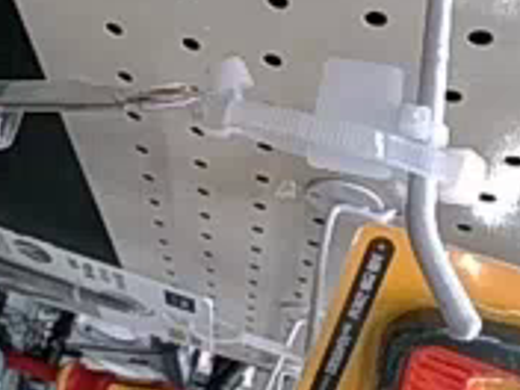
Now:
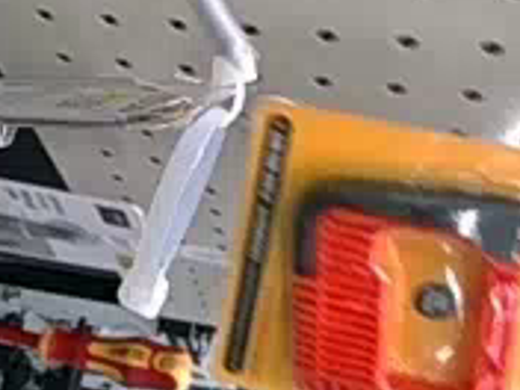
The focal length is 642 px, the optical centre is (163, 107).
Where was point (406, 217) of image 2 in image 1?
[512, 368]
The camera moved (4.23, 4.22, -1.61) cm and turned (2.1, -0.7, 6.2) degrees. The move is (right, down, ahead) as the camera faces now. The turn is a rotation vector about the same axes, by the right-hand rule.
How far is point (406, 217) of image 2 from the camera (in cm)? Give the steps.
Same point in image 1: (512, 368)
Lens distortion: small
With the camera's turn undone = (512, 368) rotated by (-2.1, 0.7, -6.2) degrees = (556, 357)
Parallax in x = 556 - 406 = 150 px
Pixels from centre = 556 - 163 = 393 px
Depth = (focal length * move right - pixels from centre * move ahead) / parallax = (642 * 4.23 - 393 * (-1.61)) / 150 = (2715.66 - (-632.73)) / 150 = 3348.39 / 150 = 22.3 cm
